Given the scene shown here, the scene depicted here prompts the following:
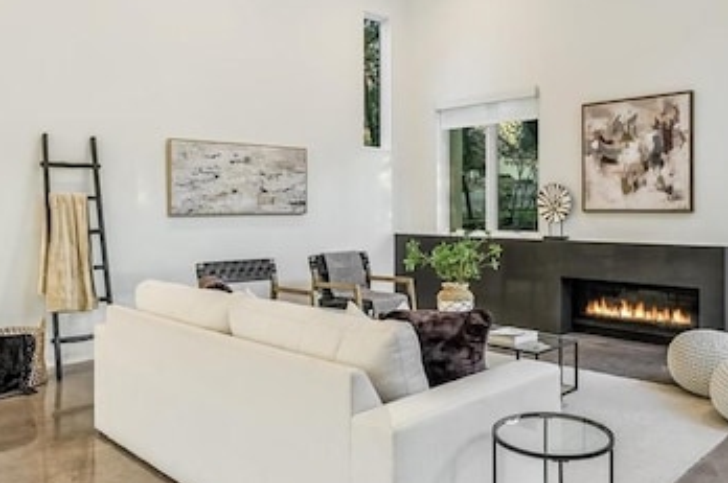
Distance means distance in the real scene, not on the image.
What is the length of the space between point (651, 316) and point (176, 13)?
16.7 ft

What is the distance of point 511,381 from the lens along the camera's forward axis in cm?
232

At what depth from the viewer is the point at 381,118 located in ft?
25.0

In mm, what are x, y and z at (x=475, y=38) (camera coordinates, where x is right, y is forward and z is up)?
(1284, 6966, 2313)

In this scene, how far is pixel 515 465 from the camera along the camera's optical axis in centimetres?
233

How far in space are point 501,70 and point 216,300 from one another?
4.84 meters

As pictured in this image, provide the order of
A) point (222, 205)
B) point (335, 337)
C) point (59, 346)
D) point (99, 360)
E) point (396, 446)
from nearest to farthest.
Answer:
point (396, 446) → point (335, 337) → point (99, 360) → point (59, 346) → point (222, 205)

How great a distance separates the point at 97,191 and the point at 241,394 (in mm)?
3408

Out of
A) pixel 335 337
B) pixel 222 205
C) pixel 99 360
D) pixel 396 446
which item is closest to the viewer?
pixel 396 446

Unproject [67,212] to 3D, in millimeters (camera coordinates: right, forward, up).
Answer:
(-2249, 5084, 239)

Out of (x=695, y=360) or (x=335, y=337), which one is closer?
(x=335, y=337)

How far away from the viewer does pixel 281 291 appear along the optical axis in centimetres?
598

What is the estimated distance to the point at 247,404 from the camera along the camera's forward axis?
2.49 metres

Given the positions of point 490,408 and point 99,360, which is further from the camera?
point 99,360

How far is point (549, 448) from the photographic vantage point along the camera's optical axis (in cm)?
219

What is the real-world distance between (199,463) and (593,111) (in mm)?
4663

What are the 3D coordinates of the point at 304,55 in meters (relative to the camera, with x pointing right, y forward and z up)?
(-0.61, 6.66, 1.98)

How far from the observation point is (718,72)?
4.94 meters

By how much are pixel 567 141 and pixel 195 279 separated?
379cm

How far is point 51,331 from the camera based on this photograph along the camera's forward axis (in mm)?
5278

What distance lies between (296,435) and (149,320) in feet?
4.11

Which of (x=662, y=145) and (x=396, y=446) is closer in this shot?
(x=396, y=446)

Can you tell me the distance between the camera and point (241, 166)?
20.4 feet
